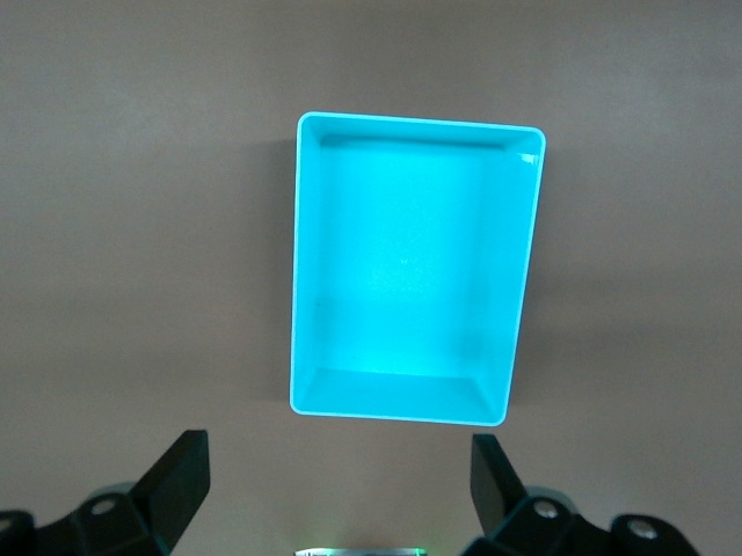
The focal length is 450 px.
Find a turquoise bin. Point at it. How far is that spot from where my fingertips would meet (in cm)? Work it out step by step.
Where the fingertips would meet: pixel (344, 443), depth ~ 16.4 cm
Turquoise bin: pixel (304, 265), depth ~ 48.2 cm
Forward = object depth - fingertip depth = 48.2 - 16.4 = 31.8 cm
Right of the fingertips ~ -6.4 cm
Down from the fingertips ~ -7.5 cm
Straight-line distance = sqrt(forward**2 + right**2 + down**2) = sqrt(31.8**2 + (-6.4)**2 + (-7.5)**2) = 33.3 cm
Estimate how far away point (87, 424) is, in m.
0.602
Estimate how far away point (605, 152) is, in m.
0.518
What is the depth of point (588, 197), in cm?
53.0
